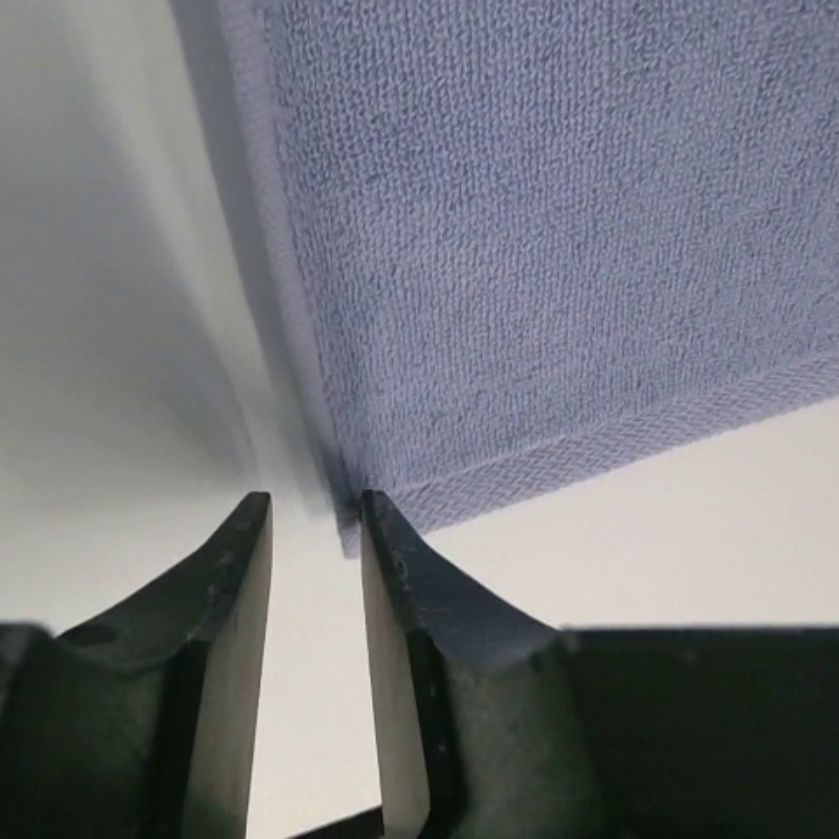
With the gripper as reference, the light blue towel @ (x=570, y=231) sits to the right.
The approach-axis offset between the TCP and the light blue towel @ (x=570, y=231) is 1.2 inches.
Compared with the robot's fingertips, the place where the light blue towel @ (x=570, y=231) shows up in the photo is higher.
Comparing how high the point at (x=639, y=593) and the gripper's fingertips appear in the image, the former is lower.
